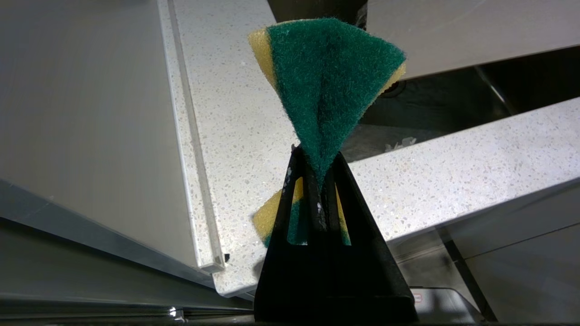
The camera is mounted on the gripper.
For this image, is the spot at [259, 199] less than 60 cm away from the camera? Yes
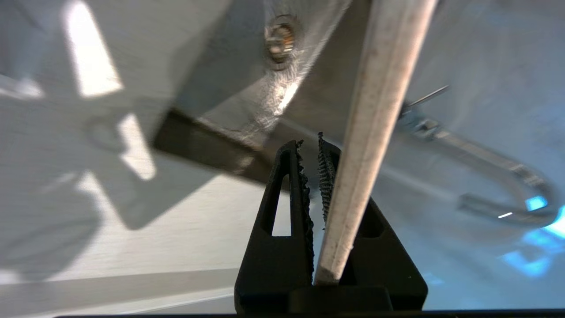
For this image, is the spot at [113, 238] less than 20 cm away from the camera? No
